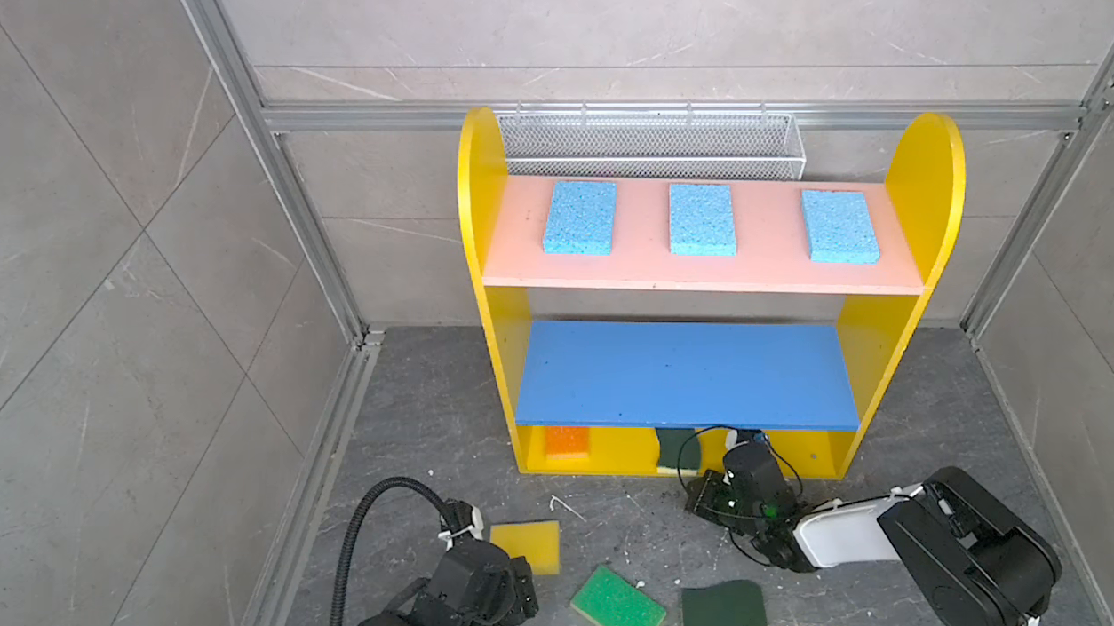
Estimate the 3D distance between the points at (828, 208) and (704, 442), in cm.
42.6
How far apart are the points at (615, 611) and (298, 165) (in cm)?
82.7
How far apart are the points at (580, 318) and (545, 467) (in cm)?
32.9
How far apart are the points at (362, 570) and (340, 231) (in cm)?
56.9
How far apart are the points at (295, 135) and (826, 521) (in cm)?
92.1
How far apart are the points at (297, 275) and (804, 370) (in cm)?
83.7
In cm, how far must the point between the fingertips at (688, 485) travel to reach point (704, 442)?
8.4
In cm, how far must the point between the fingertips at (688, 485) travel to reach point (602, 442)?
15.5
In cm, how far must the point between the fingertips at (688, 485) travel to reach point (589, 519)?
16.0
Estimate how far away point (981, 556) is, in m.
0.538
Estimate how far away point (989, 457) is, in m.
1.053
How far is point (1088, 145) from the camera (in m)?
0.953
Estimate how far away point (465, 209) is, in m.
0.658
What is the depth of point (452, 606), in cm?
59.2
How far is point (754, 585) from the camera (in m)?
0.910
